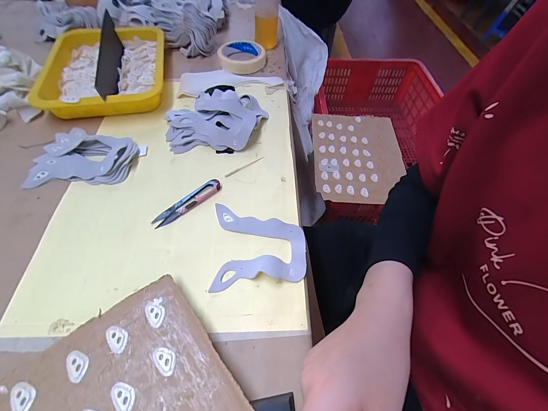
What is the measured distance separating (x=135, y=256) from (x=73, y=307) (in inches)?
2.98

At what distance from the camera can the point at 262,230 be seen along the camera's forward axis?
332 mm

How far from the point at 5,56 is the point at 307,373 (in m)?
0.674

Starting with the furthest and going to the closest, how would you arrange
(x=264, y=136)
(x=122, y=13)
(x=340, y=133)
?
(x=340, y=133) > (x=122, y=13) > (x=264, y=136)

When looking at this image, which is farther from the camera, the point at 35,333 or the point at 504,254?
the point at 35,333

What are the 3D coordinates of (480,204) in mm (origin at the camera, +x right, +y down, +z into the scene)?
(194, -1, 240)

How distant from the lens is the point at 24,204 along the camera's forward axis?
1.091 ft

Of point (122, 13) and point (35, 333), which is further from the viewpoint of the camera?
point (122, 13)

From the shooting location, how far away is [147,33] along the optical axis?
1.729 ft

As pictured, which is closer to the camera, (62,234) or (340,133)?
(62,234)

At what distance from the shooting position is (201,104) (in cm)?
41.5

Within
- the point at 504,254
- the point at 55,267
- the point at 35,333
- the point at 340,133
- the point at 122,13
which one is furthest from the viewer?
the point at 340,133

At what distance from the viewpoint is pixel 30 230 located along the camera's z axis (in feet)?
1.034

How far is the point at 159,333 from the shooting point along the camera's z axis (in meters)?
0.241

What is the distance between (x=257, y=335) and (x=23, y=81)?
1.805ft

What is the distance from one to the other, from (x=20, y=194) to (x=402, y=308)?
1.535 feet

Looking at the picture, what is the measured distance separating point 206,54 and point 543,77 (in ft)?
1.812

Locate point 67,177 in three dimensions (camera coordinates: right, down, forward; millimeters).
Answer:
(-288, -39, 357)

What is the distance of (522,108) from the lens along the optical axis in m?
0.194

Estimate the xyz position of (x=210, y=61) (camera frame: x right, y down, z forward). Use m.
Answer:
(-0.139, -0.315, 0.559)

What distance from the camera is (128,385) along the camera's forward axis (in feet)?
0.713

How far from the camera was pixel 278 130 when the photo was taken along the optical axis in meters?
0.434

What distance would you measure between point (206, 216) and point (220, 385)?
0.188 metres
